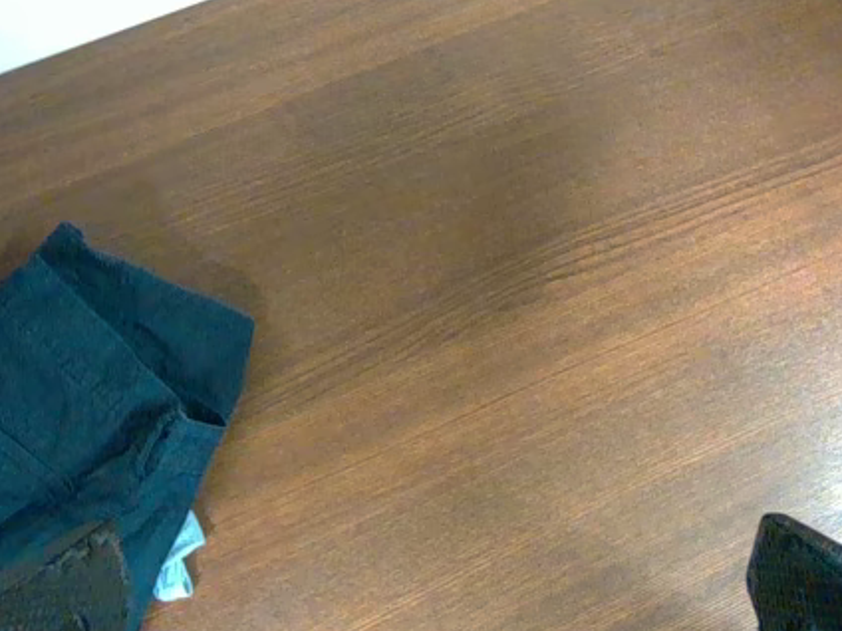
Question: If the gripper were to line up with the cloth near (x=36, y=429), would it shift left or right?
Answer: Left

Question: Along the approach vector, what's the offset from the TCP to the cloth near (x=36, y=429)? Measure in mm.
Answer: 291mm

